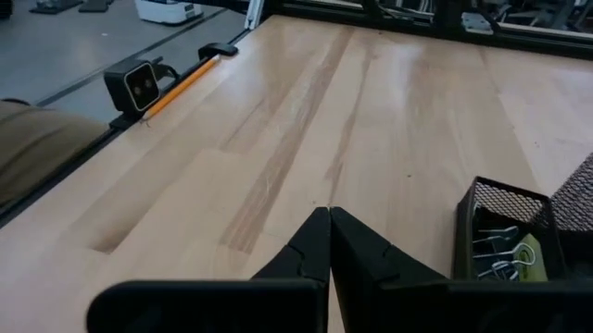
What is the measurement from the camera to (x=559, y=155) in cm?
32.8

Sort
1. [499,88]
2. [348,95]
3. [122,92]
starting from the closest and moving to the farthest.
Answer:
[122,92] → [348,95] → [499,88]

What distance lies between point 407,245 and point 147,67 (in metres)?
0.320

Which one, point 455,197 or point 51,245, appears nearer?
point 51,245

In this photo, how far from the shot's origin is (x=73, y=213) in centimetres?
23.7

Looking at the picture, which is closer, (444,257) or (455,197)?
(444,257)

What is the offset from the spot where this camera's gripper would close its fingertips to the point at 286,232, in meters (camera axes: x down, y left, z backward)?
(0.032, 0.019, -0.126)

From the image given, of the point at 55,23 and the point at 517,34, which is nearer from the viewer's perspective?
the point at 517,34

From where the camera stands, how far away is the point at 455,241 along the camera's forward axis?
0.233 m

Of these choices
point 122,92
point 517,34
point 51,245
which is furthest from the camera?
point 517,34

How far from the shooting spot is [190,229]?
0.232 m

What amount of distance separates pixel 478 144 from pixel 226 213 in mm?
283

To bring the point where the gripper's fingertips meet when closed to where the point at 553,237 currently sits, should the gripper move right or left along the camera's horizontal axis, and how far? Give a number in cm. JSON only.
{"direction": "right", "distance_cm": 15.9}

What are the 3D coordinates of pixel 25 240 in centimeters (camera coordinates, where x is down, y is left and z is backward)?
(5.3, 19.9, -21.8)

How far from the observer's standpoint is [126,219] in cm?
23.5

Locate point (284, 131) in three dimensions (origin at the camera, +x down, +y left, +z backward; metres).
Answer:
(-0.040, 0.014, -0.333)

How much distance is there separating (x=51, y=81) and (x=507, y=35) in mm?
2477

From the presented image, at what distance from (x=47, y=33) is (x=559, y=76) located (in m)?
3.409

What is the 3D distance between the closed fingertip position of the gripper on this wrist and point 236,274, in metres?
0.125

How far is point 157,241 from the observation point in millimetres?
223

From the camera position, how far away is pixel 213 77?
1.374 feet

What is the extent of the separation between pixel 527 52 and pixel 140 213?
690 millimetres

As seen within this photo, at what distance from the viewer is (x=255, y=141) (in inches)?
12.45

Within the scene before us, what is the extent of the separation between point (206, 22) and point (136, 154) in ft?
10.146

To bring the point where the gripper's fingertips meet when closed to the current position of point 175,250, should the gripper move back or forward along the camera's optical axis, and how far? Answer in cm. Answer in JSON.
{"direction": "forward", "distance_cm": 10.9}

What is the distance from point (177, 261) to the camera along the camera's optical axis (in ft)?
0.695

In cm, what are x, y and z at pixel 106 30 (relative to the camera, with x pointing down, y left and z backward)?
(-121.8, 170.7, -264.8)
